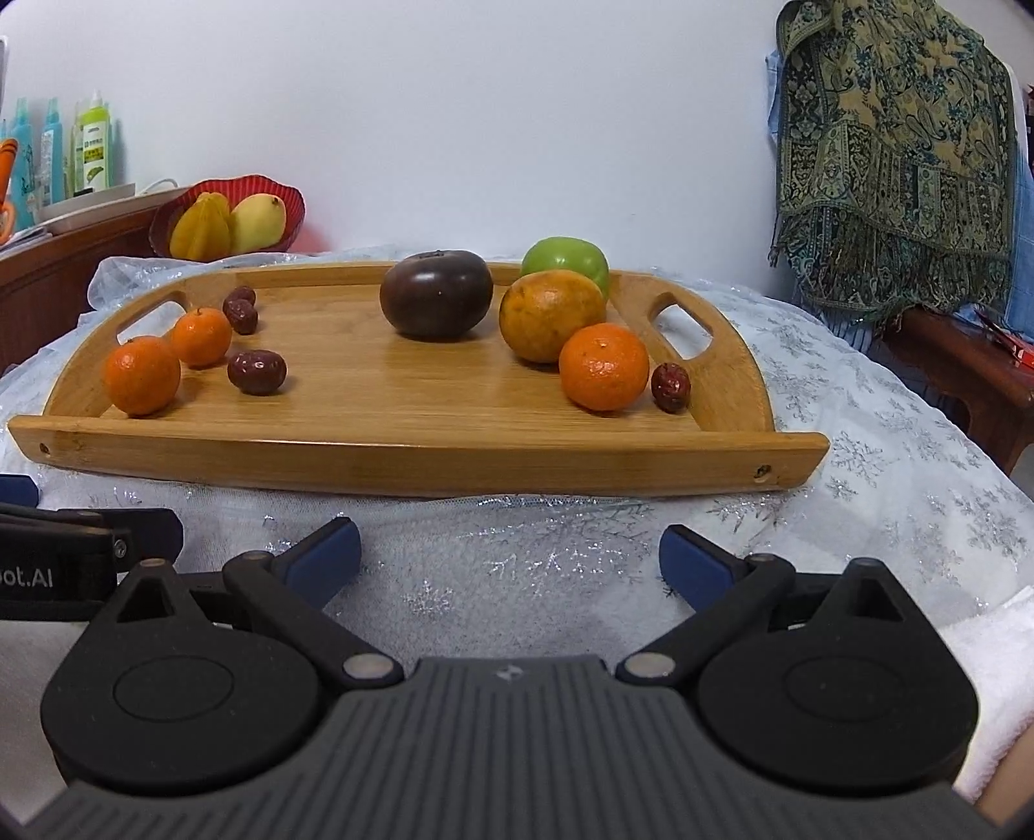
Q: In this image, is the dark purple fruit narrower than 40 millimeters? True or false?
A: False.
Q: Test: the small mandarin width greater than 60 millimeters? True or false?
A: False.
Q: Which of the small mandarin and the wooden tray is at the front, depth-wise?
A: The wooden tray.
